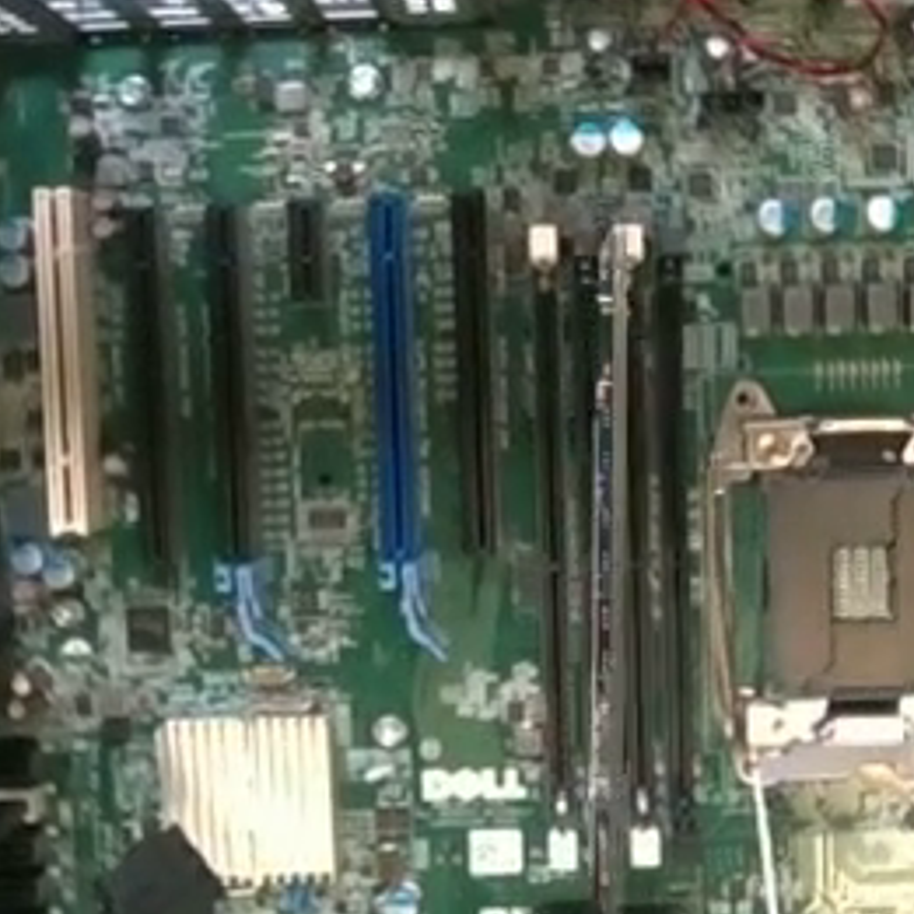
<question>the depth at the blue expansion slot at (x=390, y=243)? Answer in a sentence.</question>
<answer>The blue expansion slot at (x=390, y=243) appears at a camera distance of 34.1 centimetres.</answer>
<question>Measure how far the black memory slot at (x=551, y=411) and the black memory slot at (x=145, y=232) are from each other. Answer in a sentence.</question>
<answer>The direct distance between the black memory slot at (x=551, y=411) and the black memory slot at (x=145, y=232) works out to 11.0 centimetres.</answer>
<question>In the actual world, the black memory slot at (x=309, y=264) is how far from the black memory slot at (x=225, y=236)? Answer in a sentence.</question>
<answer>The vector from the black memory slot at (x=309, y=264) to the black memory slot at (x=225, y=236) has a length of 2.2 centimetres.</answer>
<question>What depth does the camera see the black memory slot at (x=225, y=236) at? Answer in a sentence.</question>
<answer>The z-distance from the camera to the black memory slot at (x=225, y=236) is 34.0 centimetres.</answer>
